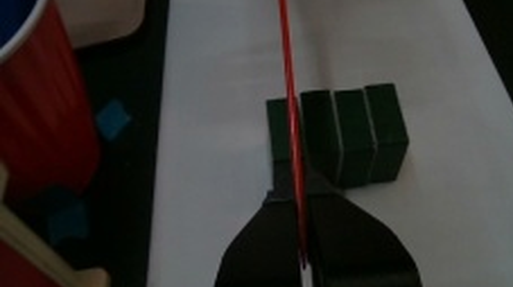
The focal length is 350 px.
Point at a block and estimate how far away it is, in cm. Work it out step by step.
Pixel: (389, 127)
Edges: (374, 133), (406, 131)
Span in pixels = √((406 − 374)² + (133 − 131)²) = 32 px
Real span ≈ 2.0 cm
Distance = focal length × real span / span in pixels = 350 × 2.0 / 32 = 21.9 cm
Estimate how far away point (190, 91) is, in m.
0.28
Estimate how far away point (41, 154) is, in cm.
20.5
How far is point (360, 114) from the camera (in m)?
0.22
